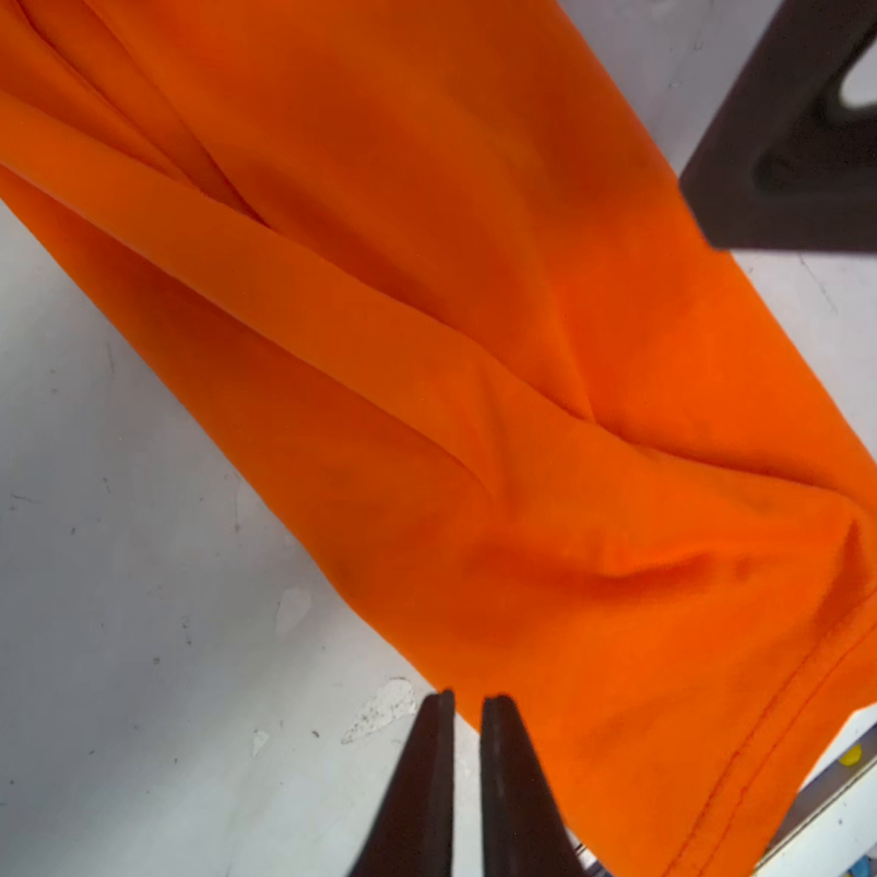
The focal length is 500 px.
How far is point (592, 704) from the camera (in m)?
0.15
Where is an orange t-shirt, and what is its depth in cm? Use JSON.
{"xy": [359, 206], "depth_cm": 15.8}
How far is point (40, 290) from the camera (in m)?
0.18
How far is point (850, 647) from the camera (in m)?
0.15
